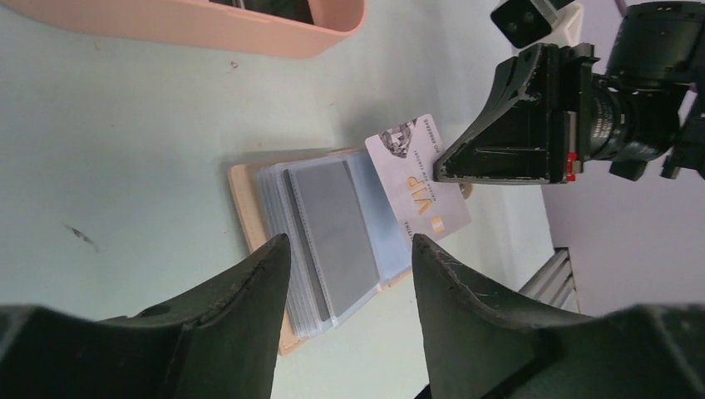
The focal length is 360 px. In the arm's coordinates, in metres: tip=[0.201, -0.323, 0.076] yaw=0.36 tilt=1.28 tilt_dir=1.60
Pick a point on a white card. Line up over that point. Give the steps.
White card: pixel (426, 201)
Going straight down, the gripper lands at: (259, 254)
Offset right in the picture ≈ 0.108 m
Offset up in the picture ≈ 0.042 m
Picture right, in the arm's axes = (cos(yaw), sin(yaw)) = (cos(0.36), sin(0.36)) = (0.936, 0.352)
Picture up, in the arm's axes = (-sin(yaw), cos(yaw)) = (-0.352, 0.936)
Move = offset right × picture right + offset up × picture up = 0.108 × (0.936, 0.352) + 0.042 × (-0.352, 0.936) = (0.086, 0.077) m
Target = tip + move = (0.201, -0.323) + (0.086, 0.077) = (0.287, -0.246) m
Distance to move = √(0.086² + 0.077²) = 0.115 m
Lined up to begin with (within 0.02 m)? 0.115 ≥ 0.02, so no
